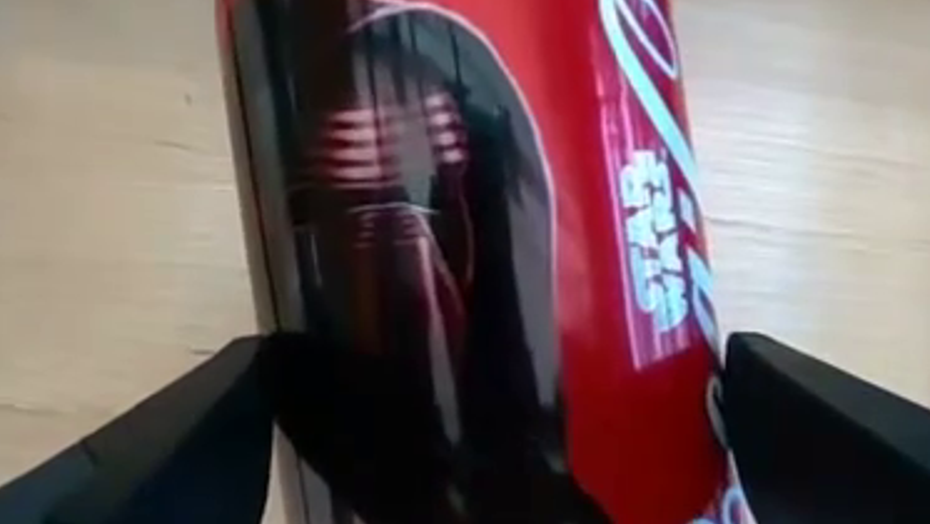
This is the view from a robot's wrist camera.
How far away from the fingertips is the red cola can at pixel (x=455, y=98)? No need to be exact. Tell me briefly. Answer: About 39mm straight-line.
